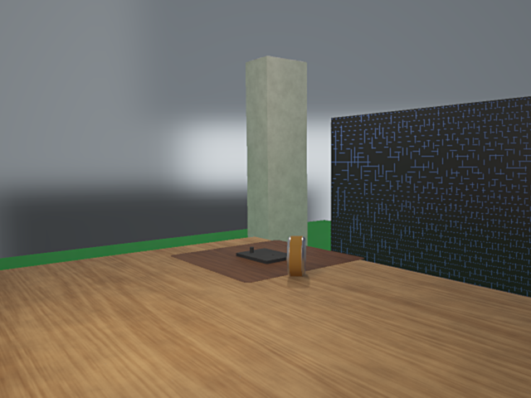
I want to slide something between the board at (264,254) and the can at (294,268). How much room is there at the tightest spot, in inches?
Around 3.6 inches.

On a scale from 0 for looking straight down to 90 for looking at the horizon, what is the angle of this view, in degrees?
Around 85 degrees.

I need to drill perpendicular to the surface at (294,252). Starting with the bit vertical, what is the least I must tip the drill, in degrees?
Around 68 degrees.

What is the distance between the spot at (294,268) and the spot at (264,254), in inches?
Around 8.9 inches.

